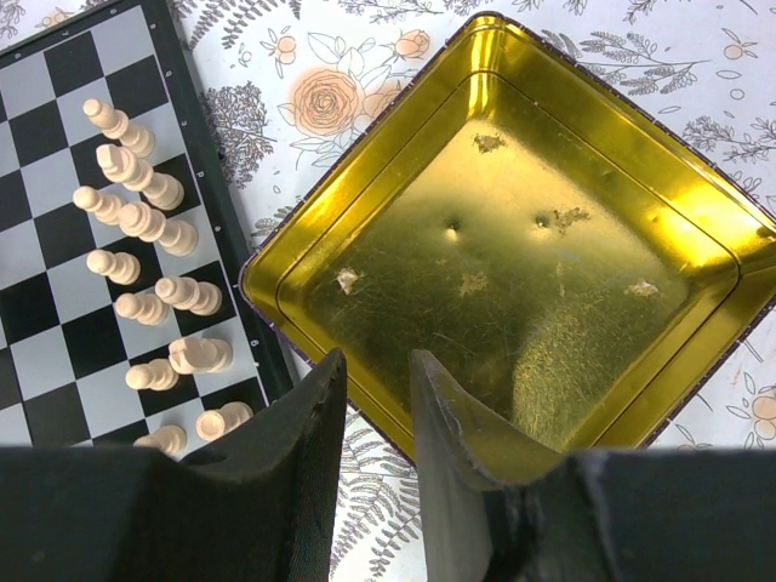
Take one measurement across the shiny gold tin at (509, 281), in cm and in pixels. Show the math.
Actual span ≈ 17.0 cm
Edges: (377, 426), (655, 123)
Apparent span = √((655 - 377)² + (426 - 123)²) = 411 px
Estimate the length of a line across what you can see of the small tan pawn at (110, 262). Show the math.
Actual span ≈ 2.7 cm
Edges: (90, 253), (138, 276)
Apparent span = √((138 - 90)² + (276 - 253)²) = 53 px
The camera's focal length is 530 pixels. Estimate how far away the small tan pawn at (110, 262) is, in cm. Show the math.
Distance from the camera = focal length × actual span / apparent span = 530 × 2.7 / 53 = 27.0 cm
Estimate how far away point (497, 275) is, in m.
0.262
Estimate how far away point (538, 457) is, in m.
0.072
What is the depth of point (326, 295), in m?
0.274
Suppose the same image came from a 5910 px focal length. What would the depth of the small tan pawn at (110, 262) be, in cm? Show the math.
Distance from the camera = focal length × actual span / apparent span = 5910 × 2.7 / 53 = 301.1 cm
